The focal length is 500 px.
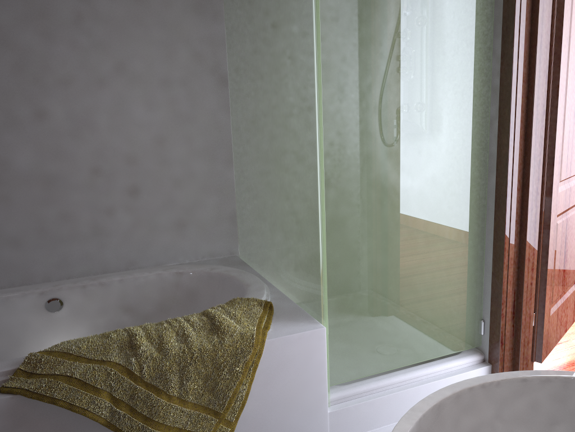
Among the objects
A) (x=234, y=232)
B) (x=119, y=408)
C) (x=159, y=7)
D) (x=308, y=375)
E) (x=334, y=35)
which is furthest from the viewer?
(x=234, y=232)

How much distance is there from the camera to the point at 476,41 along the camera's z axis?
183 centimetres

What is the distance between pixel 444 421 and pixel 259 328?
1187mm

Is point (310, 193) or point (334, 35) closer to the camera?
point (334, 35)

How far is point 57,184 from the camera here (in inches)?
89.4

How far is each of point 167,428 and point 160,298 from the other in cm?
91

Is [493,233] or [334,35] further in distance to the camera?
[493,233]

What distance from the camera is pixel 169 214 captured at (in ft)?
8.17

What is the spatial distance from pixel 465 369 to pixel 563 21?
1.37m

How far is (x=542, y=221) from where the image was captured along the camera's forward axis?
1936 millimetres

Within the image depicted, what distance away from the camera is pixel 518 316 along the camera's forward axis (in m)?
2.00

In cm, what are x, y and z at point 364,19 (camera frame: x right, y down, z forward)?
(25, -65, 164)

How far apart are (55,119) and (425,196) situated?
1.63m

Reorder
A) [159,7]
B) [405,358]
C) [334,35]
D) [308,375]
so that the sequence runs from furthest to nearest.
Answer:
[159,7] > [405,358] > [308,375] > [334,35]

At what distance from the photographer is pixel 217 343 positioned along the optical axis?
1.57m

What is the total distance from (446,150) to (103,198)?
1555 millimetres

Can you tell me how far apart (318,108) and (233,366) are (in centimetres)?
86

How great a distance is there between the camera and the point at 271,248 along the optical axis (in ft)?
7.14

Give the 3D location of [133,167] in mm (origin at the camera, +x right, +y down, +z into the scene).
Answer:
(-736, -230, 2387)

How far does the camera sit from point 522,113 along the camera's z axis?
184 cm

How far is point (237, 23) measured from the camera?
2.25m

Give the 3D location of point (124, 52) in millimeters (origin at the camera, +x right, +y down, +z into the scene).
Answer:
(-747, -749, 2287)

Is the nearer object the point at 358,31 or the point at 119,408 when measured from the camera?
the point at 119,408
